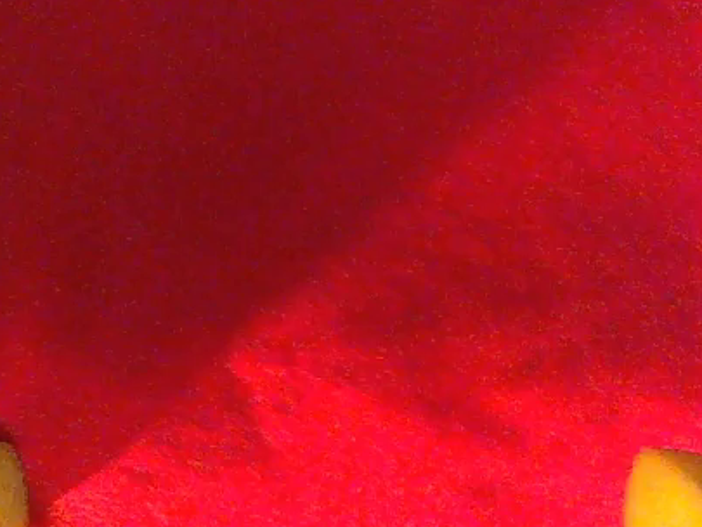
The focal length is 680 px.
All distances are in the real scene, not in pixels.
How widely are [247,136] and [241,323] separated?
25 millimetres

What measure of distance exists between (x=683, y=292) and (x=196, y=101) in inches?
2.98

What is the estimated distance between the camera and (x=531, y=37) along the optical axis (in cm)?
8.7

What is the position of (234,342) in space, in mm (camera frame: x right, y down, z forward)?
(-16, 11, 92)

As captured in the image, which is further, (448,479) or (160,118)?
(448,479)

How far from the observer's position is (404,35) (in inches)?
3.27

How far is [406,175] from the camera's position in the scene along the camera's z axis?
0.090 meters

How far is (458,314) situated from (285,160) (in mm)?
33

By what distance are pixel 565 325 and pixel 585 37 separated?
0.040 metres

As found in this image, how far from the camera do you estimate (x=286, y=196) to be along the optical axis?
3.44 inches

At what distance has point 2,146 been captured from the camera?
7.7cm

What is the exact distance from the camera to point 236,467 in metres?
0.096

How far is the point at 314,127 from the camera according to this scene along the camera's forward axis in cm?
8.5

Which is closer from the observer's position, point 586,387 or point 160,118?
point 160,118

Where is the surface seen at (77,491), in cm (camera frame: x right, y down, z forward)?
(-3.8, 3.2, 9.3)

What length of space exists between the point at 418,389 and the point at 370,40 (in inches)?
1.95

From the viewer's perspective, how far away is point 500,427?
4.09 inches

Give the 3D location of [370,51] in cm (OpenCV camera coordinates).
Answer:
(0.2, -2.6, 8.3)

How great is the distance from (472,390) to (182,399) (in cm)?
4.2

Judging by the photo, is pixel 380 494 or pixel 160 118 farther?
pixel 380 494

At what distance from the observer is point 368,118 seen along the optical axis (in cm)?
8.6
